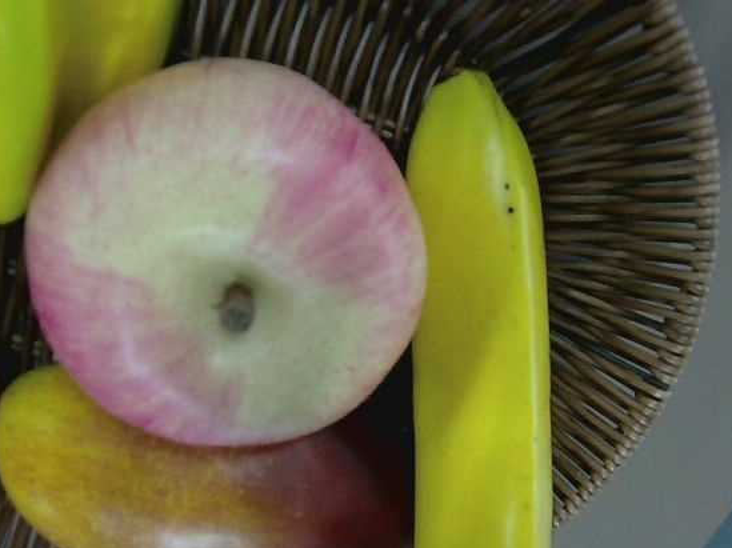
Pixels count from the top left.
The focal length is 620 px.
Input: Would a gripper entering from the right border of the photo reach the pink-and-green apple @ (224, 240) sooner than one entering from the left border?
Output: no
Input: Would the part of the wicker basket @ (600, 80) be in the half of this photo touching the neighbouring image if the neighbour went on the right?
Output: yes
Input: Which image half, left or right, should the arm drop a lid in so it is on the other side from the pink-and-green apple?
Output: right
